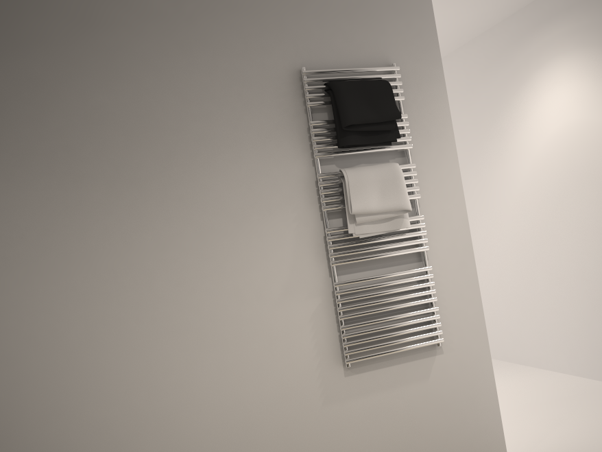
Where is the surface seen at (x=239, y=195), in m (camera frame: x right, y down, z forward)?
(-0.25, -0.13, 2.49)

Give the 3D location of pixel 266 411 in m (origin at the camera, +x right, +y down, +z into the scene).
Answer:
(-0.14, 0.74, 2.46)

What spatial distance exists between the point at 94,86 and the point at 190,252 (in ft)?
2.44

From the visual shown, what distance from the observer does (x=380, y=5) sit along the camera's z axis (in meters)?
2.77

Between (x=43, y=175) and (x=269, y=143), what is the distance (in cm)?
88

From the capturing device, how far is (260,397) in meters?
2.46

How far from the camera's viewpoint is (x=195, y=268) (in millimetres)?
2411

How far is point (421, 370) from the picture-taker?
269 centimetres

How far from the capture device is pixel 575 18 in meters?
3.69

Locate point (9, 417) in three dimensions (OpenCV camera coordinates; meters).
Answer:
(-1.02, 0.67, 2.17)

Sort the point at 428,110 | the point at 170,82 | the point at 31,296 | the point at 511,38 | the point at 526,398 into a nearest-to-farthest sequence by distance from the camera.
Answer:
the point at 31,296, the point at 170,82, the point at 428,110, the point at 526,398, the point at 511,38

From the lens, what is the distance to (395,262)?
2.69 metres

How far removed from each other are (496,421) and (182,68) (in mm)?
2088

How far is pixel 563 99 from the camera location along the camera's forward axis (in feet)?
12.7

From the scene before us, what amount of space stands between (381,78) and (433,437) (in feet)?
5.25

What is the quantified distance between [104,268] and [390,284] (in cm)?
118

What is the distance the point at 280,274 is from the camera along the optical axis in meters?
2.52

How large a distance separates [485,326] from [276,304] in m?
1.01

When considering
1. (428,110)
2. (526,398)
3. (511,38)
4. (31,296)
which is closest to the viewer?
(31,296)

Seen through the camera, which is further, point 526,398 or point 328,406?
point 526,398

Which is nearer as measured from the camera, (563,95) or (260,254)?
(260,254)

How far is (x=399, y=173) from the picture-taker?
263cm

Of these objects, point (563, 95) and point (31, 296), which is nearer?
point (31, 296)
